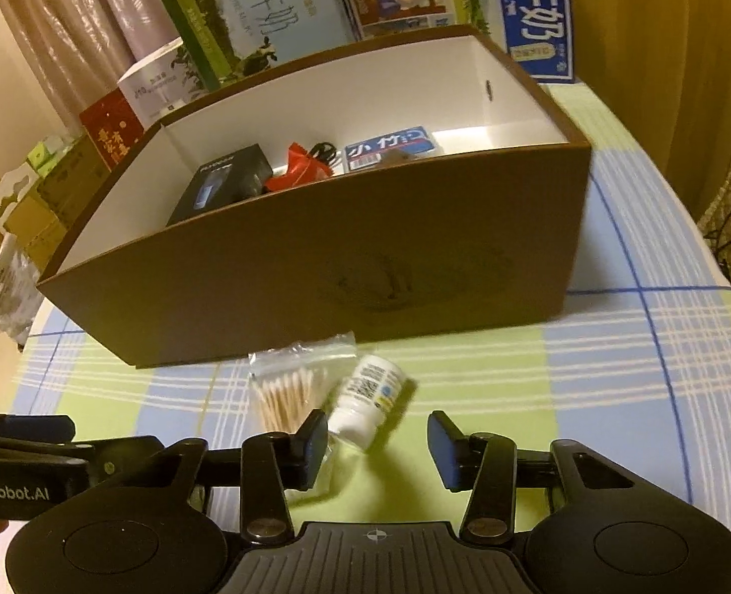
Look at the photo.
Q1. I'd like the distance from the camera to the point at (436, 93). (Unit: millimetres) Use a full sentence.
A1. Judging by eye, the point at (436, 93) is 331 millimetres from the camera.

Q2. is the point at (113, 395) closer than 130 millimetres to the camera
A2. no

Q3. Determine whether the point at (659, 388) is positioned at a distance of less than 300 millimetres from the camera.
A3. yes

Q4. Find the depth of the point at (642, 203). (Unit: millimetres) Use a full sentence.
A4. In this image, the depth of the point at (642, 203) is roughly 246 millimetres.

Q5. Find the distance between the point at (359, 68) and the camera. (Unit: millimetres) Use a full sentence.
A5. The photo places the point at (359, 68) at a depth of 314 millimetres.

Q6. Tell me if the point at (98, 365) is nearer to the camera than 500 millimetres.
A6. yes

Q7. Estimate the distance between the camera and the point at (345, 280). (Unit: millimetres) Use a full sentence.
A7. The point at (345, 280) lies at roughly 189 millimetres from the camera.

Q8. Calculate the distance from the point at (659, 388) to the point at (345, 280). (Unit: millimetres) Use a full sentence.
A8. The distance of the point at (659, 388) from the point at (345, 280) is about 189 millimetres.

